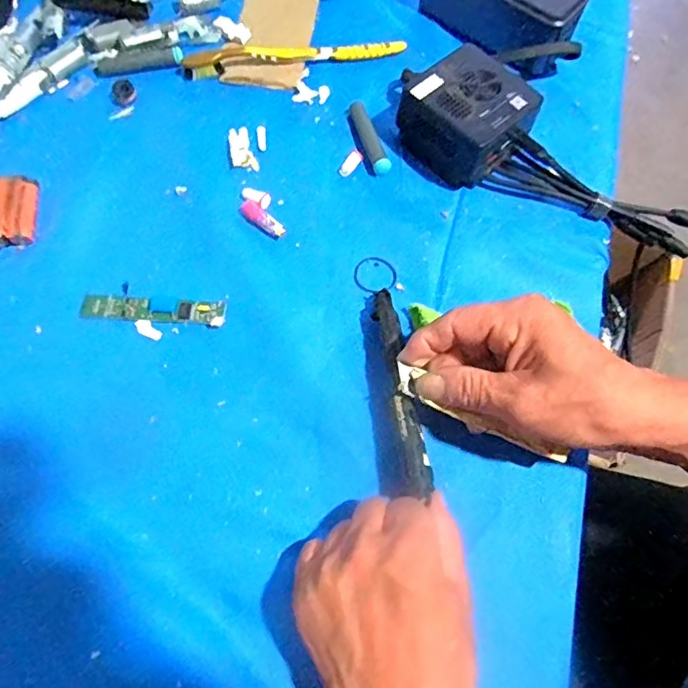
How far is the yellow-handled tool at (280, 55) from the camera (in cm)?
44.0
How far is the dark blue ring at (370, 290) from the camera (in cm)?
37.3
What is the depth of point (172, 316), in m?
0.35
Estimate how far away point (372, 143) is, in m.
0.41
